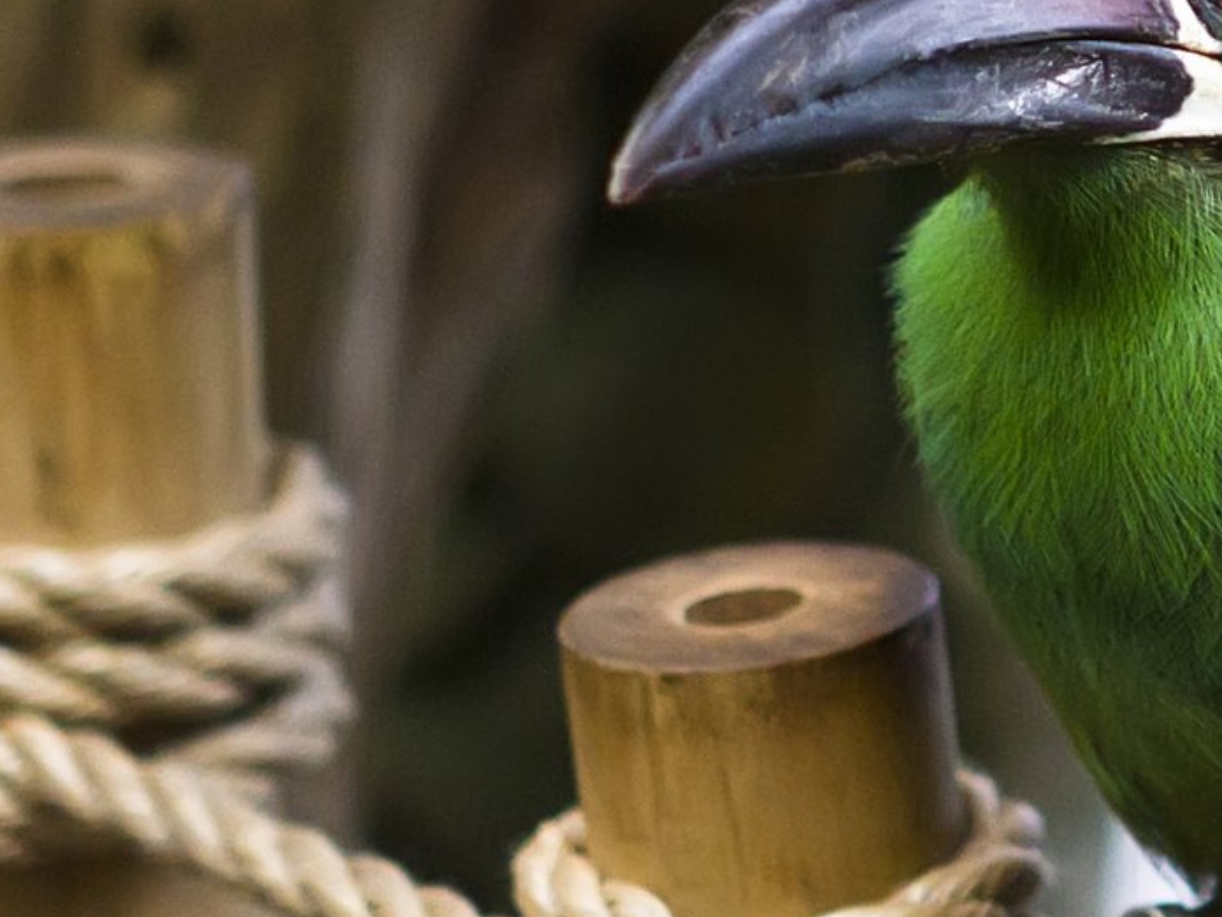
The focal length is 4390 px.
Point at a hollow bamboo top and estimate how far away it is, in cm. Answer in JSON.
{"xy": [764, 728], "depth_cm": 51.8}
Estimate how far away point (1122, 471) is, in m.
0.55
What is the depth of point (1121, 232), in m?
0.54
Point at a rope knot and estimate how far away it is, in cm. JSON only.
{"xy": [74, 664], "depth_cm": 59.8}
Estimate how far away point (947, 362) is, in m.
0.58
